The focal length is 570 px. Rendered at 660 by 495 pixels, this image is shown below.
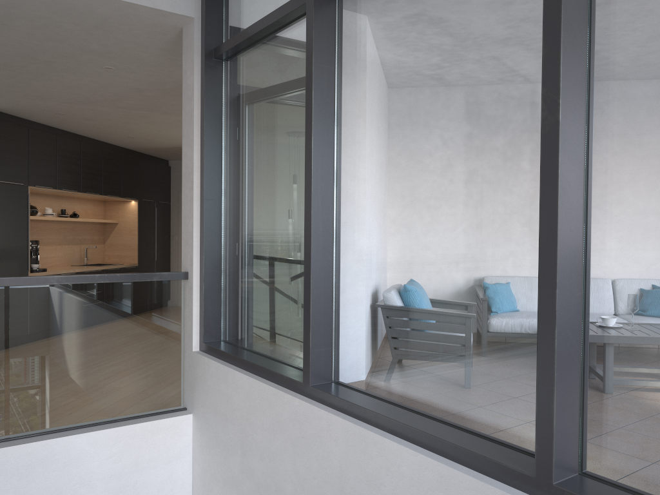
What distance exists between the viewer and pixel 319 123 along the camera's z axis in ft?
8.51

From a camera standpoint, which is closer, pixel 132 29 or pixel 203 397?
pixel 203 397

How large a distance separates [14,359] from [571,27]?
3.11m

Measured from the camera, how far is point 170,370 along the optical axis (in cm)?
365

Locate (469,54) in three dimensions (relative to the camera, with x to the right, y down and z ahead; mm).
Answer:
(485, -671, 1988)

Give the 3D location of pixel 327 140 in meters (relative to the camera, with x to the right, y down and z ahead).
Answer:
(-0.01, -0.49, 2.62)

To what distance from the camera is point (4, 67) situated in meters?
4.72

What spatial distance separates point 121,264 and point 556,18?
27.7 ft

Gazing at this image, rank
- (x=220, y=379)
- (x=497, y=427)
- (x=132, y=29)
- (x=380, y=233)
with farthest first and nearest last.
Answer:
(x=132, y=29)
(x=220, y=379)
(x=380, y=233)
(x=497, y=427)

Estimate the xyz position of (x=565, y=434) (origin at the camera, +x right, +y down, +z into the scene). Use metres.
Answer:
(0.67, 0.53, 1.62)

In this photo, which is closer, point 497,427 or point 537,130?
point 537,130

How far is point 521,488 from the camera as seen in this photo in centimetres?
167

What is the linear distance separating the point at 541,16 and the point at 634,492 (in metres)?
1.39

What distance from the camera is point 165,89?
536 centimetres

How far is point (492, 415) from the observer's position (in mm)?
1913

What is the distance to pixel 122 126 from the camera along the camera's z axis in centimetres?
727

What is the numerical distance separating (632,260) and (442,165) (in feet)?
2.52

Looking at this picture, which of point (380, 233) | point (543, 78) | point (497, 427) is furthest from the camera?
point (380, 233)

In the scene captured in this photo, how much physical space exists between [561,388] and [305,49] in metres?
2.01

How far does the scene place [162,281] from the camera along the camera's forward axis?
3.61m

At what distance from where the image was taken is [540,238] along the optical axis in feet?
5.31

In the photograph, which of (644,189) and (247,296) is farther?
(247,296)

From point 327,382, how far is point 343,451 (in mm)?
396
